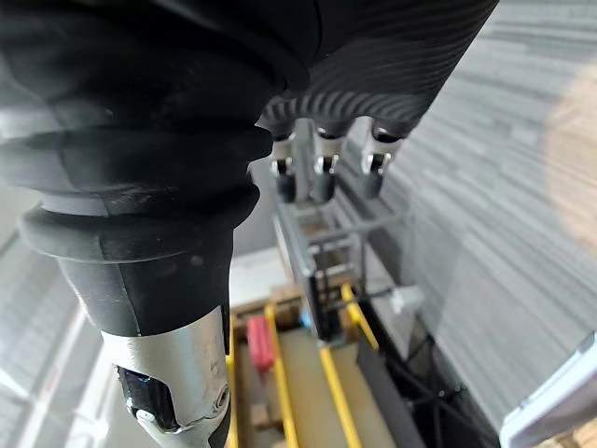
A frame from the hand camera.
Which sits further from the lens, the surface at (324, 196) or the surface at (412, 75)?
The surface at (324, 196).
Answer this for the image: the surface at (411, 84) closer to the camera than the surface at (573, 92)? True or false?
True.
Which is the more faraway one, the surface at (406, 124) or the surface at (527, 261)?
The surface at (527, 261).
What's the distance from my viewpoint to the surface at (583, 243)?
706 millimetres.
